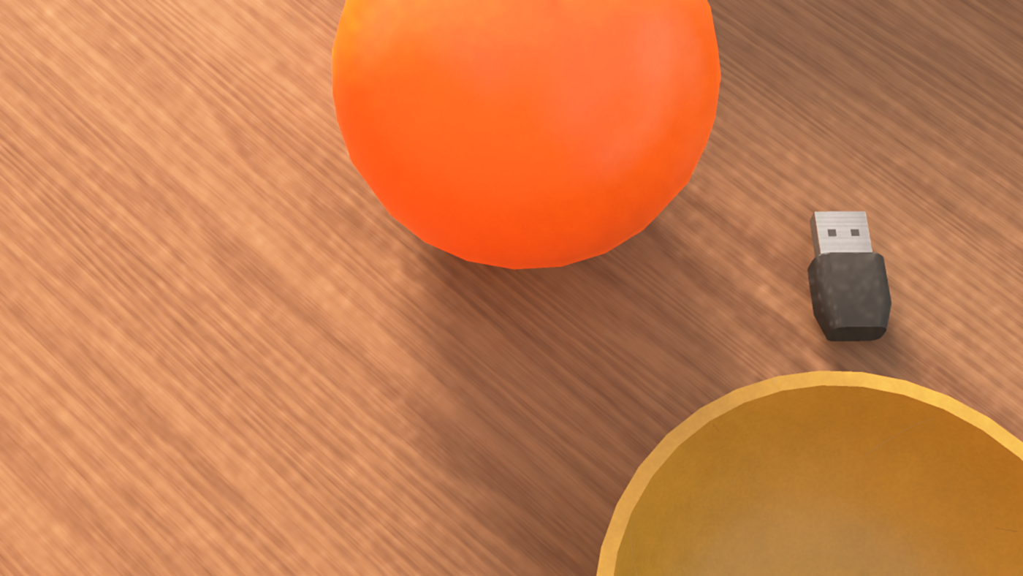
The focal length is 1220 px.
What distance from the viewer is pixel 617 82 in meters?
0.22

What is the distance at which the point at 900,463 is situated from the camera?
0.25 meters

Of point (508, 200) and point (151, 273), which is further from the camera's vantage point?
point (151, 273)

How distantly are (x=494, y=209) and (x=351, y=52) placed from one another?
41mm

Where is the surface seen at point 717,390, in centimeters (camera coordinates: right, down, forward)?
(4.5, 2.2, 26.8)

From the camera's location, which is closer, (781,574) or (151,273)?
(781,574)

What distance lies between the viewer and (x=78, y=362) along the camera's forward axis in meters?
0.27

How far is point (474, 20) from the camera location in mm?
220

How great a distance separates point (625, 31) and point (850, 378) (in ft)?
0.26

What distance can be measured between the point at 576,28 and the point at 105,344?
0.13m

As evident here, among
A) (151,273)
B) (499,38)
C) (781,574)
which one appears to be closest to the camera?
(499,38)

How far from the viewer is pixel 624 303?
0.906ft

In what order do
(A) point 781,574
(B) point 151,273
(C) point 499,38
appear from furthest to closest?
(B) point 151,273
(A) point 781,574
(C) point 499,38

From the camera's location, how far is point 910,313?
0.910 ft

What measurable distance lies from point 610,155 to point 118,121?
0.432ft

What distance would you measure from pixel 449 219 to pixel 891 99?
13.0cm

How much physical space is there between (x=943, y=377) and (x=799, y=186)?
5.5 cm

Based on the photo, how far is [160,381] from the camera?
264mm

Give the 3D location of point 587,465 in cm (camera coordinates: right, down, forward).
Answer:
(1.6, 3.8, 25.9)

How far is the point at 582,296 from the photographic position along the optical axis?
0.28 meters

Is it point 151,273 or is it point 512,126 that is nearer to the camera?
point 512,126

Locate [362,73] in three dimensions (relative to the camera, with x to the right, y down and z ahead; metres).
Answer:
(-0.028, -0.041, 0.233)

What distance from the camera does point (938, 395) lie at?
9.26 inches
